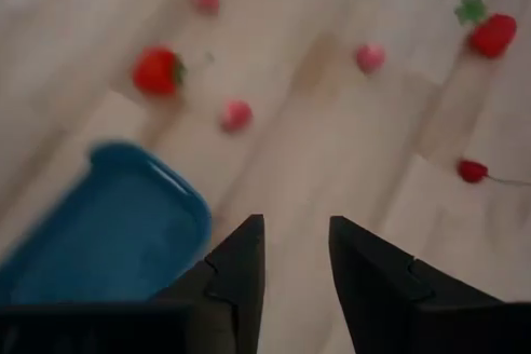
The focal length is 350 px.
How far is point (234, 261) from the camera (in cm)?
7.4
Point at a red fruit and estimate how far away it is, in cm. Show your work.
Pixel: (159, 69)
Opposite edges: (149, 93), (170, 50)
Span in the image = √((170 - 149)² + (93 - 50)²) = 48 px
Real span ≈ 4.0 cm
Depth = focal length · real span / span in the image = 350 · 4.0 / 48 = 29.2 cm
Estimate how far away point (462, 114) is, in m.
0.36
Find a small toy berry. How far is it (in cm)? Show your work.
Pixel: (369, 56)
Opposite edges: (355, 59), (384, 59)
Span in the image = 384 - 355 = 29 px
Real span ≈ 2.7 cm
Depth = focal length · real span / span in the image = 350 · 2.7 / 29 = 32.6 cm
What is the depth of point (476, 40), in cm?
36.7
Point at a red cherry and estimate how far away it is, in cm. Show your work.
Pixel: (473, 171)
Opposite edges: (458, 168), (487, 176)
Span in the image = √((487 - 458)² + (176 - 168)²) = 30 px
Real span ≈ 2.8 cm
Depth = focal length · real span / span in the image = 350 · 2.8 / 30 = 32.7 cm
